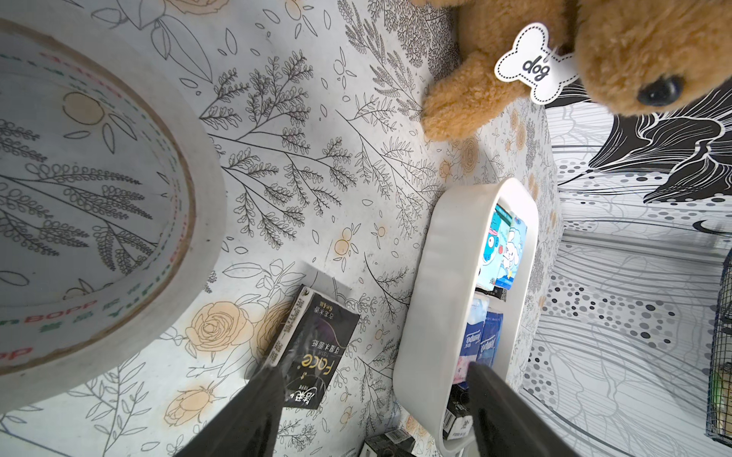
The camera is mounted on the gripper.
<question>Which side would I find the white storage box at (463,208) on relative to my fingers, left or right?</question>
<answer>Right, I think.</answer>
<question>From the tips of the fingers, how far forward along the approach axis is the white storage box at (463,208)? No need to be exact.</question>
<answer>Still 16 cm.</answer>
